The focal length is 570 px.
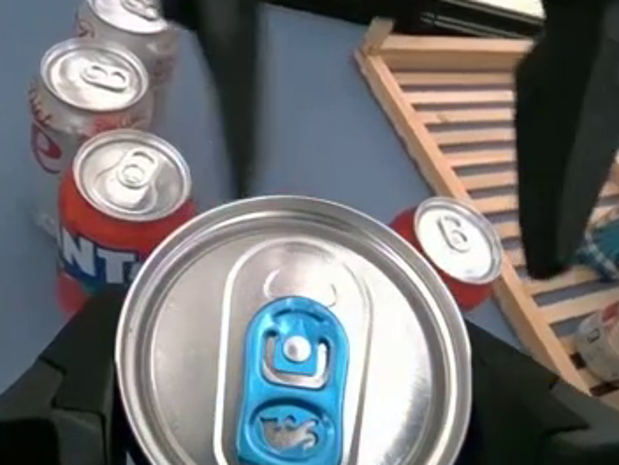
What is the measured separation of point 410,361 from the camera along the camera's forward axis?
0.301ft

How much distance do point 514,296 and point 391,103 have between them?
0.683ft

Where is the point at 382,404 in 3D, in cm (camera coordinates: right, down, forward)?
(1.1, 2.6, 8.8)

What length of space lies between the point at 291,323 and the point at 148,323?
0.071 feet

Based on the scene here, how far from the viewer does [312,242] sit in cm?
9.5

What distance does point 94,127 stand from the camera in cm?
27.2

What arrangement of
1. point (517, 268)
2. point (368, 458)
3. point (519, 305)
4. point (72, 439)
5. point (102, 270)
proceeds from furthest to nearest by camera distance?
1. point (517, 268)
2. point (519, 305)
3. point (102, 270)
4. point (368, 458)
5. point (72, 439)

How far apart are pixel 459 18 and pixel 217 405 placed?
718 mm

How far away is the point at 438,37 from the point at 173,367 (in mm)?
609

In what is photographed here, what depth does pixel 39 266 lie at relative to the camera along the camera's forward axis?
1.102 ft

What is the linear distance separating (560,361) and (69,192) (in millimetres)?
362

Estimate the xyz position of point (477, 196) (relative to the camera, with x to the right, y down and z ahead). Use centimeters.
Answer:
(15.0, -3.3, 54.2)

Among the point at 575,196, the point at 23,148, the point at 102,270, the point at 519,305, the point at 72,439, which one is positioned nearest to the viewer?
the point at 72,439

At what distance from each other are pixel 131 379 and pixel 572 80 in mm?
113

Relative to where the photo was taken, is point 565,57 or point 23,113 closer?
point 565,57

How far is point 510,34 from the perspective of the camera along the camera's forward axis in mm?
740

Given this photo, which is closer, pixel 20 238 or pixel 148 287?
pixel 148 287

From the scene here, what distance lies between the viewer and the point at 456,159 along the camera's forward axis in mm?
557

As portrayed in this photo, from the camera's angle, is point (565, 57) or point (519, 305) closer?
point (565, 57)

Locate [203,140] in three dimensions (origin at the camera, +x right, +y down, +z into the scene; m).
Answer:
(-0.085, -0.073, 0.449)

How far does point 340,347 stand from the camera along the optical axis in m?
0.087

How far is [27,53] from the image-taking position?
1.404 ft

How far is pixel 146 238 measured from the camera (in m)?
0.250
